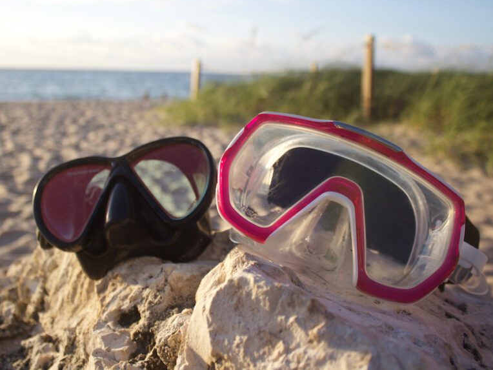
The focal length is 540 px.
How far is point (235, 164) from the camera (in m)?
0.387
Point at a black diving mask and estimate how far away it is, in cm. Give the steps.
Position in the image: (128, 205)
Edge pixels: (35, 223), (214, 187)
Apparent size = √((214 - 35)² + (223 - 187)²) = 183 px
Actual size ≈ 14.6 cm
Depth = focal length · actual size / apparent size = 540 · 14.6 / 183 = 43.1 cm
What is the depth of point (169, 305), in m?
0.376
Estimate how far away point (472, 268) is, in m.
0.387
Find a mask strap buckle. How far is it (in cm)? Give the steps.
Position in the image: (470, 270)
Edge pixels: (468, 243), (472, 293)
Apparent size = √((472 - 468)² + (293 - 243)²) = 50 px
Actual size ≈ 3.6 cm
Depth = focal length · actual size / apparent size = 540 · 3.6 / 50 = 38.9 cm
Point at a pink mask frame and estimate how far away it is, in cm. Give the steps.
Position in the image: (350, 196)
Edge pixels: (226, 148), (459, 257)
Apparent size = √((459 - 226)² + (257 - 148)²) = 257 px
Actual size ≈ 17.1 cm
Depth = focal length · actual size / apparent size = 540 · 17.1 / 257 = 35.9 cm
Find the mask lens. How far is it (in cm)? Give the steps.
Position in the image: (72, 199)
Edge pixels: (51, 233), (93, 164)
Apparent size = √((93 - 51)² + (233 - 164)²) = 81 px
Actual size ≈ 6.7 cm
Depth = focal length · actual size / apparent size = 540 · 6.7 / 81 = 44.7 cm
